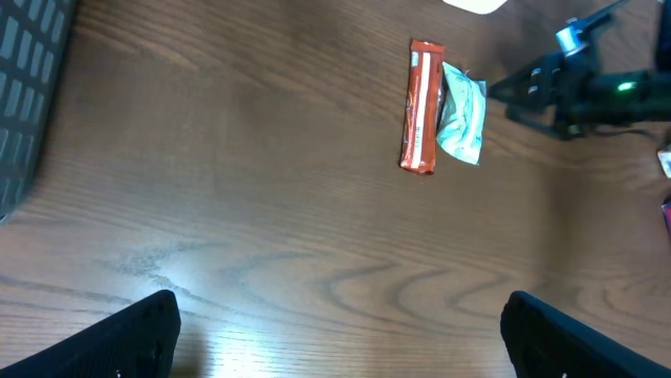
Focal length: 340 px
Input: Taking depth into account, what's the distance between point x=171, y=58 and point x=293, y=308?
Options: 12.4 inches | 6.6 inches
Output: 12.4 inches
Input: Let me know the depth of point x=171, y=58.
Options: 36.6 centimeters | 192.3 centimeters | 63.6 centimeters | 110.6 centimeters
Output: 36.6 centimeters
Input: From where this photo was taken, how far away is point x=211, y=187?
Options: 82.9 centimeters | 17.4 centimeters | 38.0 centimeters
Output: 38.0 centimeters
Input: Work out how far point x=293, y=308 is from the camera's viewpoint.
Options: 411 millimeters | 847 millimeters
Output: 411 millimeters
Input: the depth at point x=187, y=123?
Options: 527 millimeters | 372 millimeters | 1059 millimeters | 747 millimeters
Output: 372 millimeters
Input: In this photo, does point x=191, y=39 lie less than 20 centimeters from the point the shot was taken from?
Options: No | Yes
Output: No
